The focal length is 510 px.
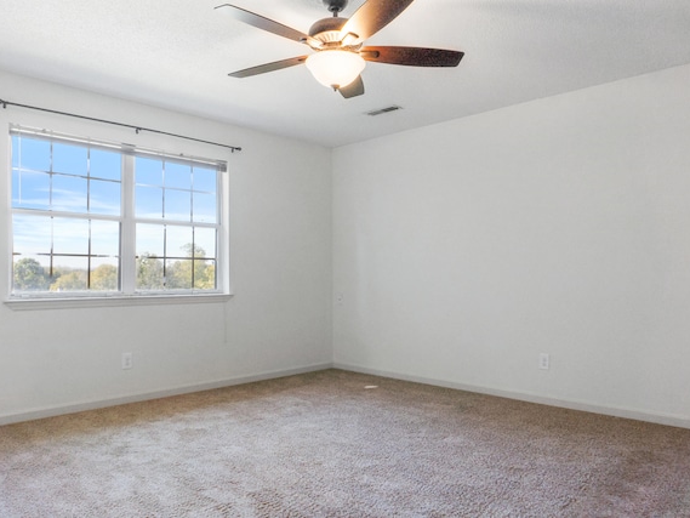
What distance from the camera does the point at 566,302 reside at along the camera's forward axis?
3997 mm

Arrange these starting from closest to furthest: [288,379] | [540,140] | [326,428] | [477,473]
1. [477,473]
2. [326,428]
3. [540,140]
4. [288,379]

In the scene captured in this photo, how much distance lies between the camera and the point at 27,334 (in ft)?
11.7

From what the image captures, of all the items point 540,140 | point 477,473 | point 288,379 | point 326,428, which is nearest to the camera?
point 477,473

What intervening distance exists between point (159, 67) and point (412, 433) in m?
2.97

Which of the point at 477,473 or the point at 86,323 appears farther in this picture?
the point at 86,323

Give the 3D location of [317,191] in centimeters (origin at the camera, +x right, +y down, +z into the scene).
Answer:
(-31, -74, 560)

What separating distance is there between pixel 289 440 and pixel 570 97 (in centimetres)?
327

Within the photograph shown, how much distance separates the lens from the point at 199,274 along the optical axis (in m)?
4.66

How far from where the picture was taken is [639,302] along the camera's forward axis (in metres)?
3.65

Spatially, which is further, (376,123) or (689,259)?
(376,123)

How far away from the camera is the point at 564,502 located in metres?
2.30

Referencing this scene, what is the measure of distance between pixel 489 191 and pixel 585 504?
9.04 ft

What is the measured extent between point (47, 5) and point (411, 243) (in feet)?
11.3

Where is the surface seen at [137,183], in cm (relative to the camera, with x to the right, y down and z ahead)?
(-173, -63, 423)

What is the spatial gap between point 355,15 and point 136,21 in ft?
4.51

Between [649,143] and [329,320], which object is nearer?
[649,143]

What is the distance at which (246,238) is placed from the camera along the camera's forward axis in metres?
4.94

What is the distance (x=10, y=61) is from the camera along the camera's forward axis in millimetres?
3326

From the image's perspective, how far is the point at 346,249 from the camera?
5.60m

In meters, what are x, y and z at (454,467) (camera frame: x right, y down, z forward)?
(0.58, 1.10, 2.71)

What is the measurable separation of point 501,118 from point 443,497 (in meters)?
3.20

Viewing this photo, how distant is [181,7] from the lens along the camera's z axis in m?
2.68
